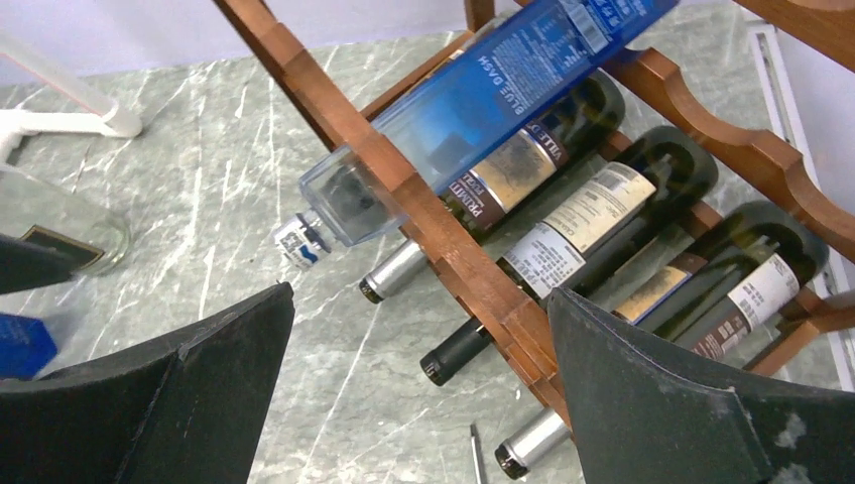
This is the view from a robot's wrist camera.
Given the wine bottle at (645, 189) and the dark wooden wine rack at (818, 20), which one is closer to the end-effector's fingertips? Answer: the dark wooden wine rack
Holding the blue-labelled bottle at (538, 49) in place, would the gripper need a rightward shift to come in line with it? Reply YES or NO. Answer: YES
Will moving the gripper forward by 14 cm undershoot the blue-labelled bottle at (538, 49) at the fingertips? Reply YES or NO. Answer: YES
